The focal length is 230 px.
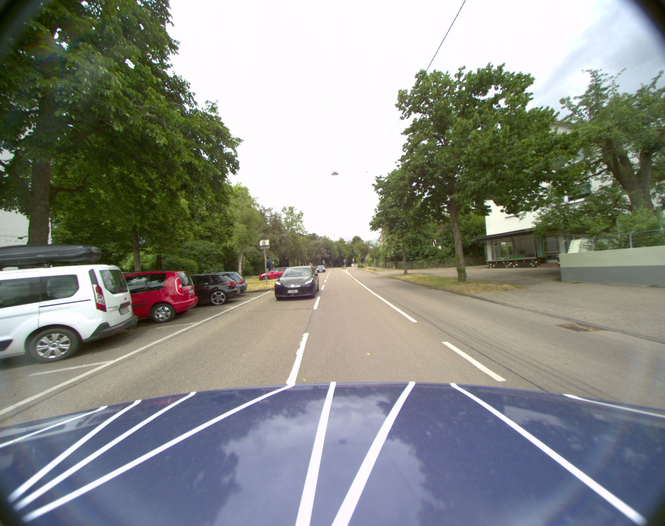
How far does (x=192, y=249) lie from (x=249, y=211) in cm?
1330

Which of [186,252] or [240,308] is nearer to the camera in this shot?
[240,308]

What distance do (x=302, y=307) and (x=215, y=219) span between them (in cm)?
2785

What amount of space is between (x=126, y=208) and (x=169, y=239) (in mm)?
9079

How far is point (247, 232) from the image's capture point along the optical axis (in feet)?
60.5

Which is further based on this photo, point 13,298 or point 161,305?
point 161,305

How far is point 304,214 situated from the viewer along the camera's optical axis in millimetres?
54645

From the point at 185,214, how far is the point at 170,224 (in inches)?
69.3

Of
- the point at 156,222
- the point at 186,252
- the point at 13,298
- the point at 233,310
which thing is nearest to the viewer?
the point at 13,298

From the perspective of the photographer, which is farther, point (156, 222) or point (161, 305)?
point (156, 222)

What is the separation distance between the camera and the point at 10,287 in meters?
4.18

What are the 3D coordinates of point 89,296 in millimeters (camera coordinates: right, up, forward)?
(-4812, -597, 4602)

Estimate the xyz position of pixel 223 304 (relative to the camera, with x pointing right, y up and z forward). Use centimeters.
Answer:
(-472, -165, 1002)

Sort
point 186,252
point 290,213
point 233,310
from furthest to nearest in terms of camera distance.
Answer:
point 290,213, point 186,252, point 233,310

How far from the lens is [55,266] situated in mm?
4546

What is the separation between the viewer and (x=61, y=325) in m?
4.34

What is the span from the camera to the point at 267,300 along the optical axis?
1164cm

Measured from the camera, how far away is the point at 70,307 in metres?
4.44

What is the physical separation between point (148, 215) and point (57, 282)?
27.5ft

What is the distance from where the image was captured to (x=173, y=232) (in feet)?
64.6

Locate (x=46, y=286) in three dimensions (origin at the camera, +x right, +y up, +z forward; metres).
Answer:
(-5.31, -0.38, 4.32)

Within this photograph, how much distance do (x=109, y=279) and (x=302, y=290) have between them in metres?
6.10

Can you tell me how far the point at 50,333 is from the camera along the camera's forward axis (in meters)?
4.25
